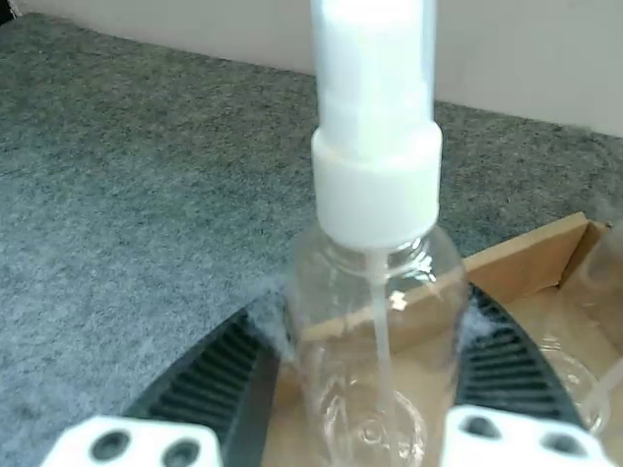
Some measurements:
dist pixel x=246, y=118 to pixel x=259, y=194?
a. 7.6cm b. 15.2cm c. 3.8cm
a.
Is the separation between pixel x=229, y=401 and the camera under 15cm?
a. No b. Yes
b.
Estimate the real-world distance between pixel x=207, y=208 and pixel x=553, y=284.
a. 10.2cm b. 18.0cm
b.
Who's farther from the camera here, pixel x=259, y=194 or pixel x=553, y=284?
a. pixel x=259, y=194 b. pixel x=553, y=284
a.
